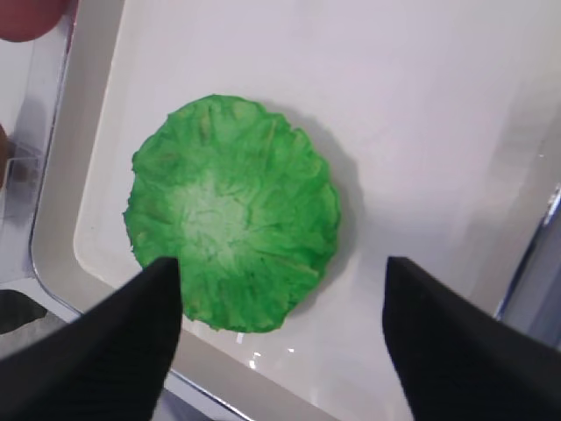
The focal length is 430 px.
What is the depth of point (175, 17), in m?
0.242
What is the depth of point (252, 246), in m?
0.201
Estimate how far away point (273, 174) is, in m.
0.196
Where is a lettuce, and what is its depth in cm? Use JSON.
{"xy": [232, 211], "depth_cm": 20.3}
